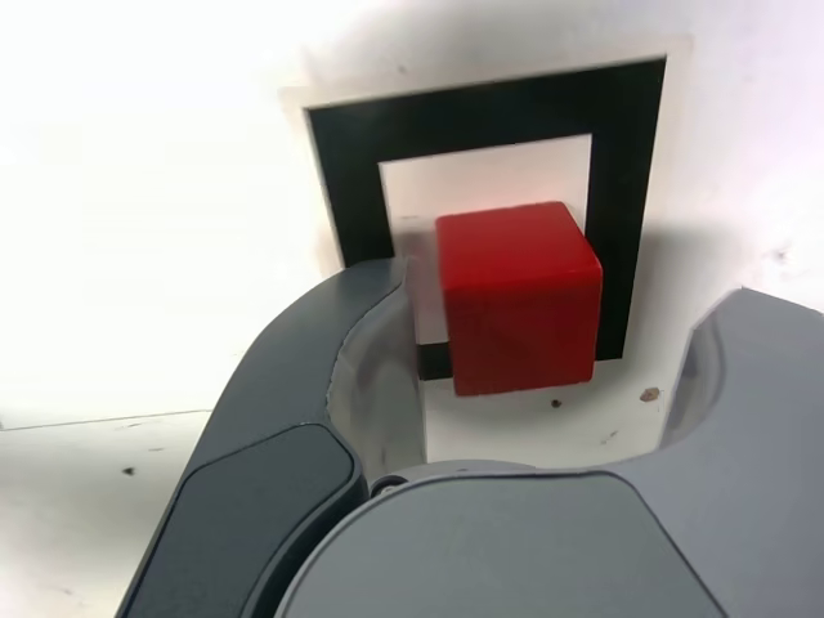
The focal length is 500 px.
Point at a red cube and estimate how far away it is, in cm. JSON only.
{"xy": [522, 276], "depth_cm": 12.5}
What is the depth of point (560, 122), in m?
0.140
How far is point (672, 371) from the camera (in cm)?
19.7
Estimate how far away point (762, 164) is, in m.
0.148
